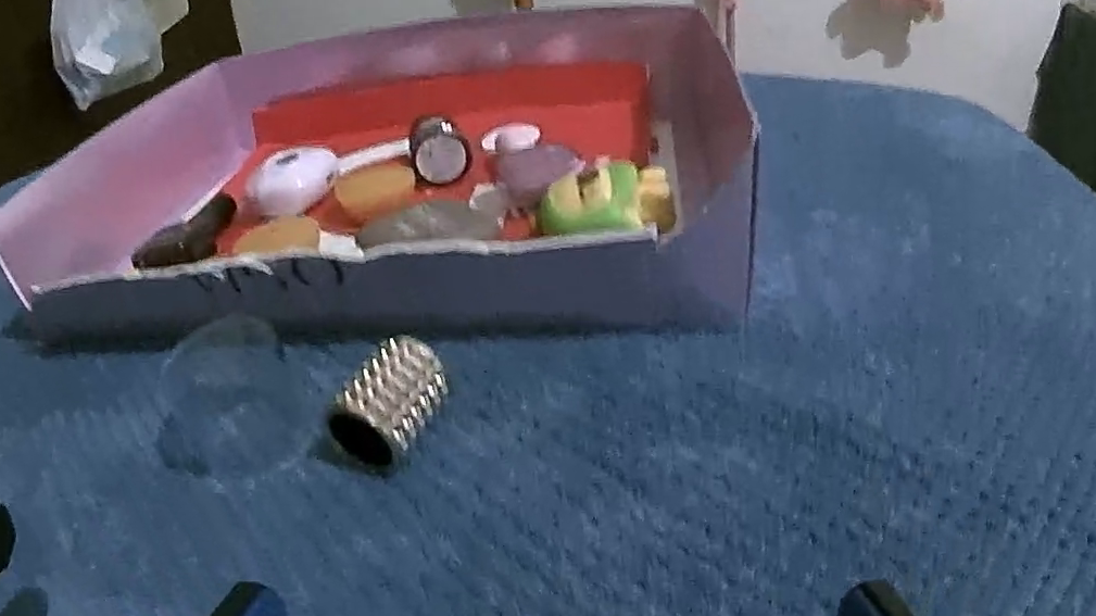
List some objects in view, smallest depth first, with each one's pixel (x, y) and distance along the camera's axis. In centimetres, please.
- metallic mesh cylinder: [379, 415], 16.3 cm
- clear plastic cup: [234, 405], 19.4 cm
- yellow green toy: [605, 196], 21.8 cm
- dark brown object: [193, 240], 26.1 cm
- white oval object: [290, 181], 29.4 cm
- white oval object: [520, 136], 30.9 cm

